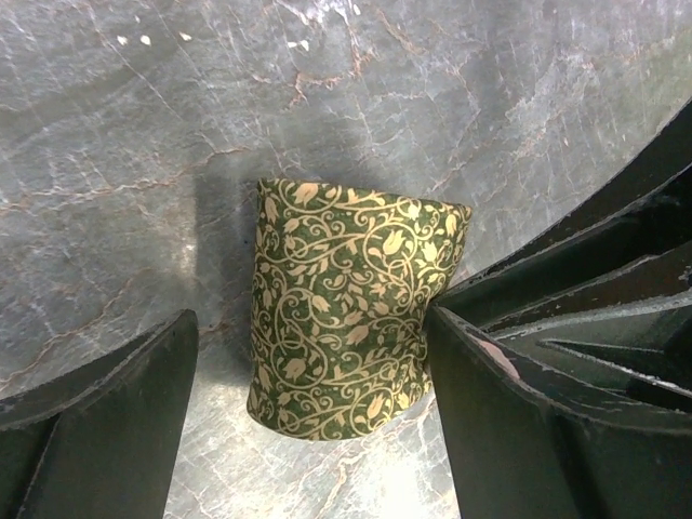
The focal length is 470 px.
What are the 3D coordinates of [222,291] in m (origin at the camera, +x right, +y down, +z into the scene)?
(-0.045, 0.012, 0.167)

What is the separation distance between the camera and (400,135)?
0.213 metres

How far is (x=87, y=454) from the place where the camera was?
74mm

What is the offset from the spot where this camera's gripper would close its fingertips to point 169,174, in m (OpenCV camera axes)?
(-0.048, -0.047, 0.004)

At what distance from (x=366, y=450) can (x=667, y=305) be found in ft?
0.450

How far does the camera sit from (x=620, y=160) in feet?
1.092

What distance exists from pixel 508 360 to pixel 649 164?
0.292 ft

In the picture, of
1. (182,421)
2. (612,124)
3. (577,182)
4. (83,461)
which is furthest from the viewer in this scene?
(612,124)

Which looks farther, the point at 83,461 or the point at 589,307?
the point at 589,307

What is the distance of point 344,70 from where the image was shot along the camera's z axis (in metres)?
0.192

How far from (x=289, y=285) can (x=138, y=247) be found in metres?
0.054

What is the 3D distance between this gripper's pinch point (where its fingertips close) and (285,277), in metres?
0.019

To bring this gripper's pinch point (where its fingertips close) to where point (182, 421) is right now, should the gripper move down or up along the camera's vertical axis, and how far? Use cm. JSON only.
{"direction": "down", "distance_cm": 2.6}

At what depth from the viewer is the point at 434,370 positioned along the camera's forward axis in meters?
0.139

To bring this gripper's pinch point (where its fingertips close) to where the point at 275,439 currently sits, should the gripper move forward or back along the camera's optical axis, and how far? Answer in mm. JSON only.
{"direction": "forward", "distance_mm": 36}

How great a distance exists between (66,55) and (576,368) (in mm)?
185

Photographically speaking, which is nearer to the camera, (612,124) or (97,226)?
(97,226)

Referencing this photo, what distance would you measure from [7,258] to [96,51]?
0.068 m

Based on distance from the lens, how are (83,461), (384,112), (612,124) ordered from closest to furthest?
1. (83,461)
2. (384,112)
3. (612,124)

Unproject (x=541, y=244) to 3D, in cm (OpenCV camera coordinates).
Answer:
(6.3, -0.5, 15.5)

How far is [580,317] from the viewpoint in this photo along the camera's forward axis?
0.448ft

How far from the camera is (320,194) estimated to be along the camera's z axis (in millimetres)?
131

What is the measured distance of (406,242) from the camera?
0.456ft

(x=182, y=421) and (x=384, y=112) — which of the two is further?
(x=384, y=112)

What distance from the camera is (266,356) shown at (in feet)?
0.477

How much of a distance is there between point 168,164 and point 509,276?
0.119 m

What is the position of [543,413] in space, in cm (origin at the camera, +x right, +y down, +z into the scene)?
(3.1, 2.4, 7.5)
